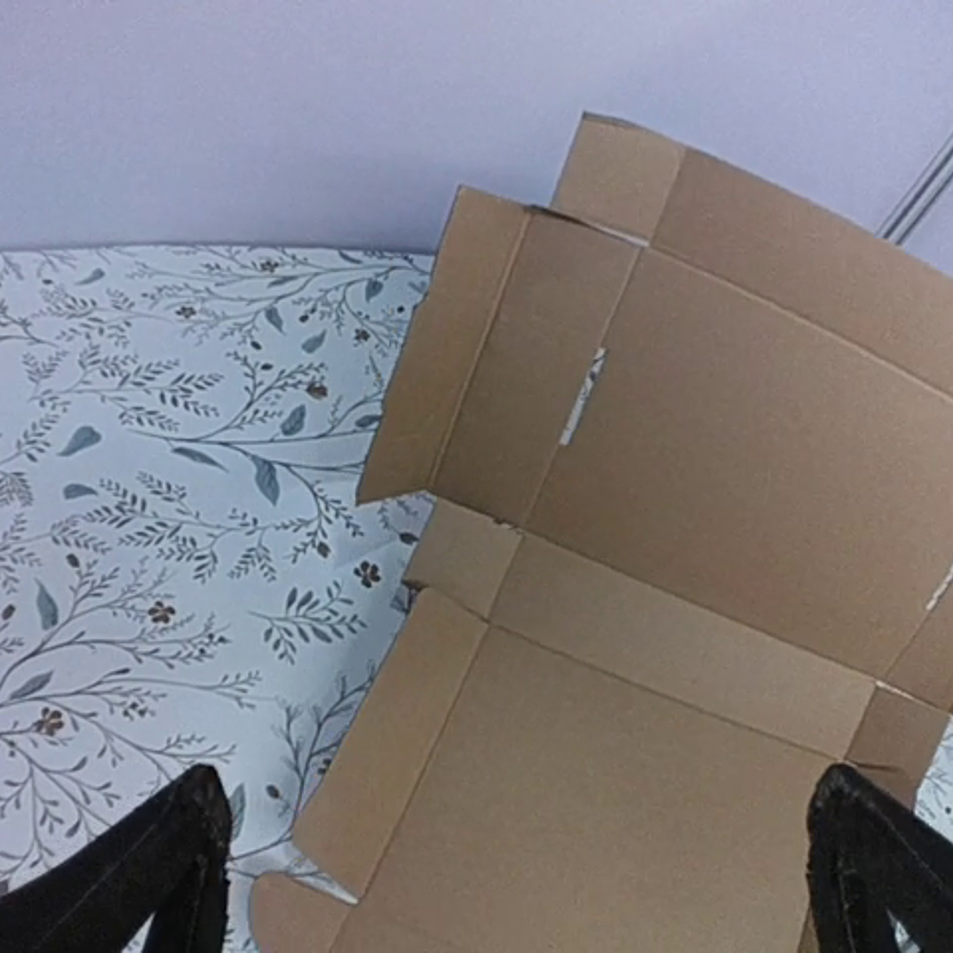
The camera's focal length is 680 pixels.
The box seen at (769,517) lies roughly 0.297 m from the fingertips.
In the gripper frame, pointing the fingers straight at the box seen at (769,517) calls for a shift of 0.137 m right and 0.087 m down.
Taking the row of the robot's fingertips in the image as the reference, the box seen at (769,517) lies above it.
